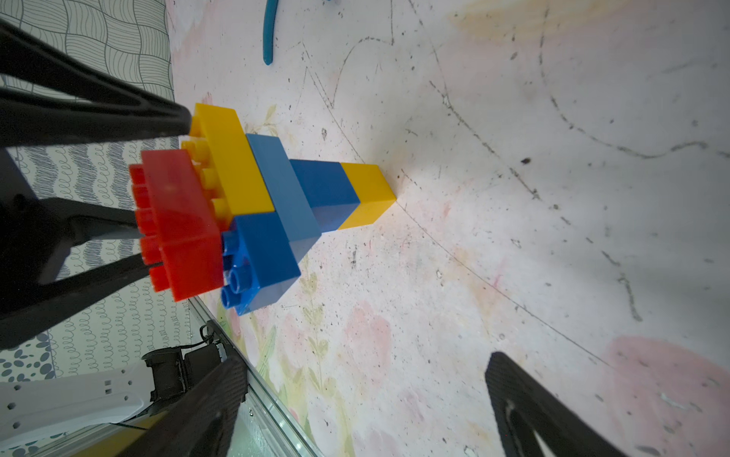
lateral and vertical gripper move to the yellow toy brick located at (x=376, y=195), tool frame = Right by 0.9 centimetres, up by 2.5 centimetres
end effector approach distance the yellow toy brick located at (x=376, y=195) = 10.4 centimetres
